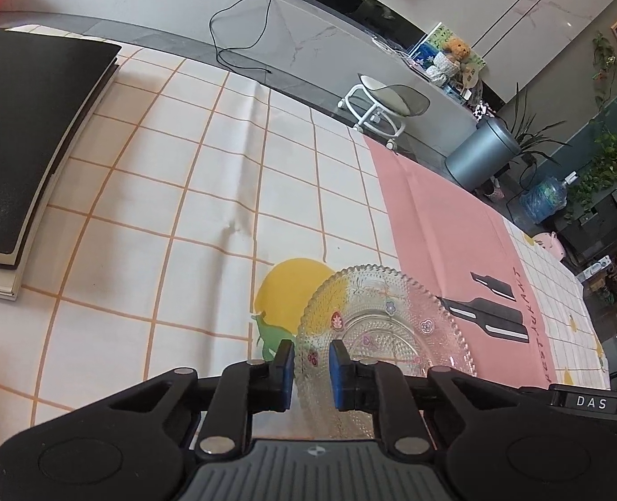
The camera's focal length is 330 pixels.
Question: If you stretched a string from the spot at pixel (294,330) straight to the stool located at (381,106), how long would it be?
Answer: The distance of the spot at pixel (294,330) from the stool located at (381,106) is about 1204 millimeters.

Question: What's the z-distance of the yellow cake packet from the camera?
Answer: This image doesn't seem to have a yellow cake packet in it.

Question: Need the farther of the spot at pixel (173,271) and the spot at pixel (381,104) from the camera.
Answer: Between the spot at pixel (173,271) and the spot at pixel (381,104), the more distant from the lens is the spot at pixel (381,104).

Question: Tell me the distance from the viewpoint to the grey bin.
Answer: The range from the camera to the grey bin is 1467 millimeters.

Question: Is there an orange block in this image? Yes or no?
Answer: No

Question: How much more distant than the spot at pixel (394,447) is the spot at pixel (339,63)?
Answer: The additional distance from the camera to the spot at pixel (339,63), beyond the spot at pixel (394,447), is 1205 millimeters.

